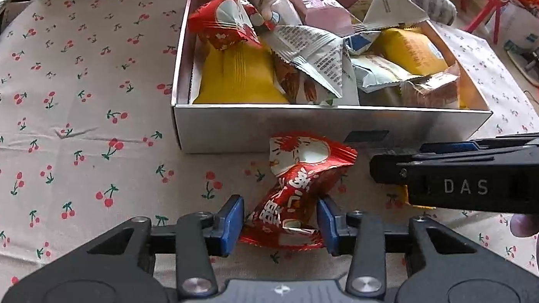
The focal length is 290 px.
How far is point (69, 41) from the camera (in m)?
0.231
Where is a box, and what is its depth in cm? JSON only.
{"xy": [322, 130], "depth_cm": 18.0}
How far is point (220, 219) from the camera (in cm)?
10.4
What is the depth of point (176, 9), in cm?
27.6
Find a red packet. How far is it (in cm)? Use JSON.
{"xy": [298, 192], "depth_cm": 14.2}
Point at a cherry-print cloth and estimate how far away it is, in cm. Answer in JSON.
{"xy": [70, 87], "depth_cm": 19.8}
